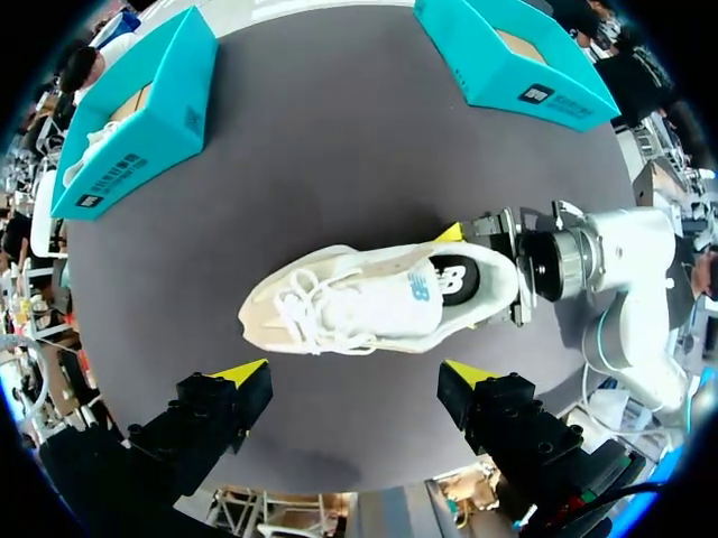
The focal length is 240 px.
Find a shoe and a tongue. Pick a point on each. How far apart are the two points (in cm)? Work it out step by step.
Shoe: at (348, 302), depth ≈ 19.3 cm
Tongue: at (397, 305), depth ≈ 19.1 cm
Difference across the image ≈ 4.0 cm
Depth difference = 19.3 - 19.1 = 0.2 cm
Straight-line distance = sqrt(difference across the image^2 + depth difference^2) = sqrt(4.0^2 + 0.2^2) = 4.0 cm
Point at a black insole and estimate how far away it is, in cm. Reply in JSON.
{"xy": [457, 271], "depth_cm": 24.8}
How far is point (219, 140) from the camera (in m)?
0.265
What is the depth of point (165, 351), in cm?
28.7
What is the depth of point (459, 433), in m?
0.308
